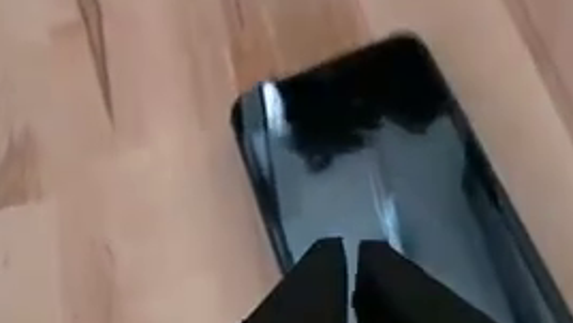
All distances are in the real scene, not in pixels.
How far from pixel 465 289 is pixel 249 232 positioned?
75 millimetres

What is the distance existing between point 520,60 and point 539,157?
39mm

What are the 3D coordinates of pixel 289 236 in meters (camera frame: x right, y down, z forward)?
(0.001, 0.024, 0.222)

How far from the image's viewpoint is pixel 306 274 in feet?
0.296

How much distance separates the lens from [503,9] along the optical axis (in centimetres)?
25.9

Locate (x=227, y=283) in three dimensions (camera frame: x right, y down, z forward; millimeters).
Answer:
(-20, 40, 230)

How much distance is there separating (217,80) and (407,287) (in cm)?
19.4

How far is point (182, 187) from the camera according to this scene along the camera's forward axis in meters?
0.250

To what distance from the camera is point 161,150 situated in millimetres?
259

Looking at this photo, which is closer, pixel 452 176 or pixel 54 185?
pixel 452 176

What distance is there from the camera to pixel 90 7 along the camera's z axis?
0.301 m

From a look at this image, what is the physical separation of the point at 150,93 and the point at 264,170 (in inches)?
2.64

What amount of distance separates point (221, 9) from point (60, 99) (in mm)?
75

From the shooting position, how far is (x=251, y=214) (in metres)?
0.240

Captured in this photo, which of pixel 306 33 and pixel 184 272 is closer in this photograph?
pixel 184 272

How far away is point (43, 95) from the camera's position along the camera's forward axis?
0.283m

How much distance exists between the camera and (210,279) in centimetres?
23.2

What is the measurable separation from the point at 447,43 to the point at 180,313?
0.136 meters

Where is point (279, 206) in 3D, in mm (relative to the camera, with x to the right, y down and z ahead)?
(-3, 15, 227)

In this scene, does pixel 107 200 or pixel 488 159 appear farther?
pixel 107 200

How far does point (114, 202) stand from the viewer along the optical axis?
0.829ft
